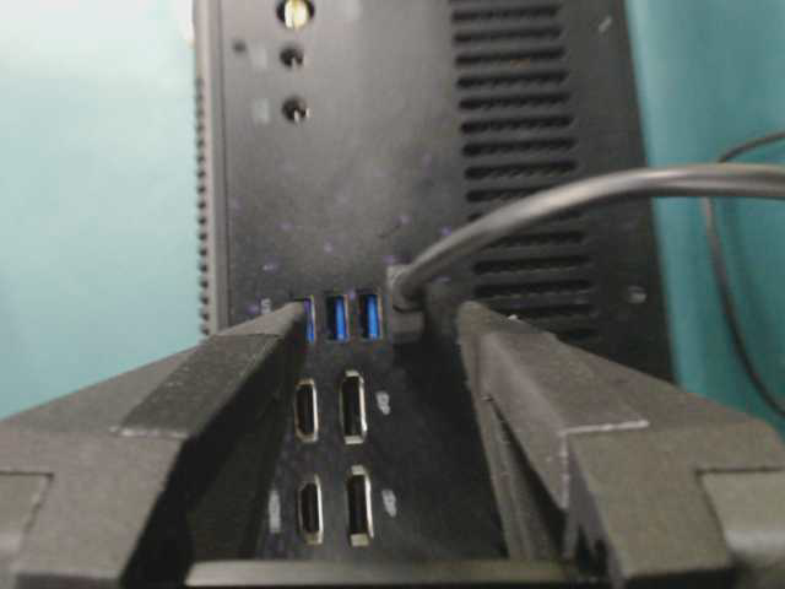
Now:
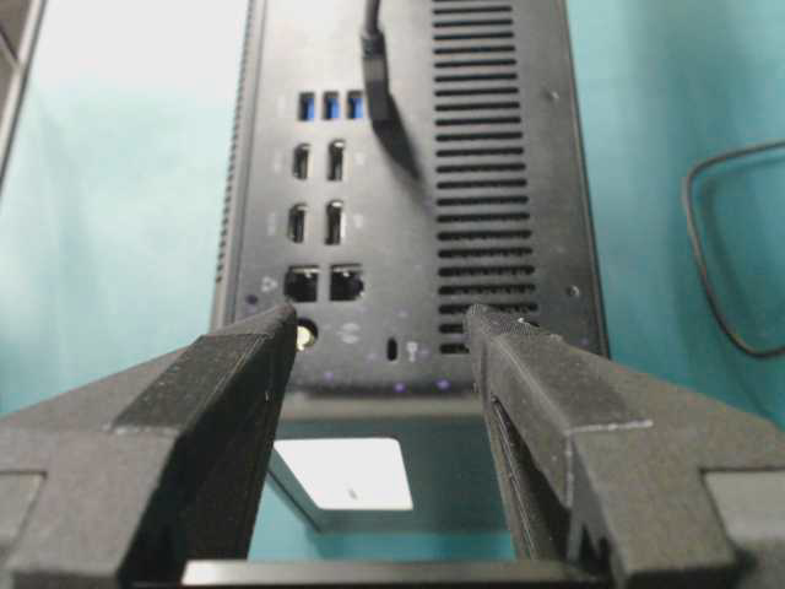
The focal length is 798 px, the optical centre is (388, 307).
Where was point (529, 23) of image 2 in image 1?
[598, 162]
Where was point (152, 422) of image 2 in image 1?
on the gripper
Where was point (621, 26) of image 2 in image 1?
out of view
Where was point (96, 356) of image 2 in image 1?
hidden
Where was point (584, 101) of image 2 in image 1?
hidden
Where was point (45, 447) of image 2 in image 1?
on the gripper
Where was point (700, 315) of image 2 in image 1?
[725, 341]
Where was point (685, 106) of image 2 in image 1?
[711, 63]
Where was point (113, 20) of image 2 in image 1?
out of view
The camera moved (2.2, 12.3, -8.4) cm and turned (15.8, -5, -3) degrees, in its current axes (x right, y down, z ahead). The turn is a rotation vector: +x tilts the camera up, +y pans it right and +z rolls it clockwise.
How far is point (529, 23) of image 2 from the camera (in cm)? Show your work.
Match in image 1: (598, 162)
Lens distortion: small
Without the rotation = (598, 162) rotated by (-15.8, 5, 3) degrees = (674, 396)
Parallax in y = 396 - 23 = 373 px
Pixels from centre = 396 - 307 = 89 px
Depth = (focal length · move down - pixels from centre · move ahead) / parallax = (798 · 12.3 - 89 · (-8.4)) / 373 = (9815.4 - (-747.6)) / 373 = 10563 / 373 = 28.3 cm
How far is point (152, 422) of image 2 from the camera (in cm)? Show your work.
Match in image 1: it moves with the camera, so can't triangulate
Estimated depth ≈ 8.8 cm
